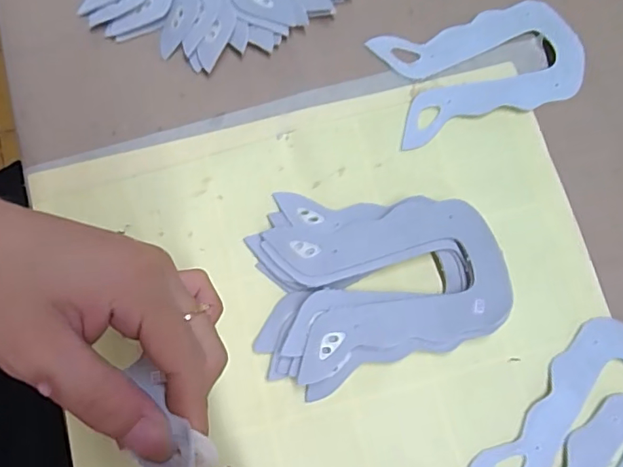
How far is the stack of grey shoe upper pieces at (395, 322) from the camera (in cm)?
28.8
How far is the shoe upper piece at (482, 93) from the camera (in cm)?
32.4
